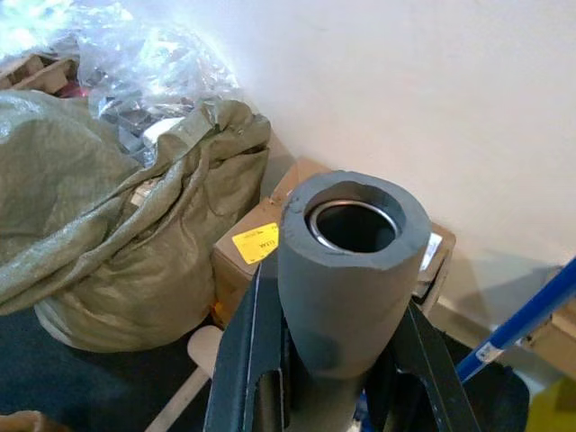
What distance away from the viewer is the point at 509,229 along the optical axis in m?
0.662

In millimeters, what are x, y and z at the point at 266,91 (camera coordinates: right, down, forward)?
(-49, -259, 764)

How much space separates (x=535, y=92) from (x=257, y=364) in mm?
607

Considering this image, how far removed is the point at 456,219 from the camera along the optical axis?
71.1 centimetres

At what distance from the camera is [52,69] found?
2.544ft

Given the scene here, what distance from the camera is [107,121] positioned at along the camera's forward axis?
2.347 feet

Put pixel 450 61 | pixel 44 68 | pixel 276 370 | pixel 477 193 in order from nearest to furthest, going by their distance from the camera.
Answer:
pixel 276 370 → pixel 450 61 → pixel 477 193 → pixel 44 68

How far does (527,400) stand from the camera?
2.803ft

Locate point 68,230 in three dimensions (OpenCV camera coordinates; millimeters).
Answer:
(-333, 25, 543)

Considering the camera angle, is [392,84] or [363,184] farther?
[392,84]

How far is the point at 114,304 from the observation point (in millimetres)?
617

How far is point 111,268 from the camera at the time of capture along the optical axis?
586 mm

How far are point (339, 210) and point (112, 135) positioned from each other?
737 mm

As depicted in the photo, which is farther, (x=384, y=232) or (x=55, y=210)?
(x=55, y=210)

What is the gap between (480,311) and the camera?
0.822m

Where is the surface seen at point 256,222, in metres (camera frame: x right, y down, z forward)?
(-0.063, 0.017, 0.693)

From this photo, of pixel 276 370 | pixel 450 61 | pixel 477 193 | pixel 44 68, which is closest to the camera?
pixel 276 370

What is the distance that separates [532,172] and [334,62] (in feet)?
1.232

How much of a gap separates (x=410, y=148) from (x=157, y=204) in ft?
1.504

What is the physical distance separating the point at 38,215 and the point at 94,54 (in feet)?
1.236

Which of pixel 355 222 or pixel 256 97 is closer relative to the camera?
pixel 355 222

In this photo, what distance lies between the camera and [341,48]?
0.621m

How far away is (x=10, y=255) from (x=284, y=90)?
1.822 feet
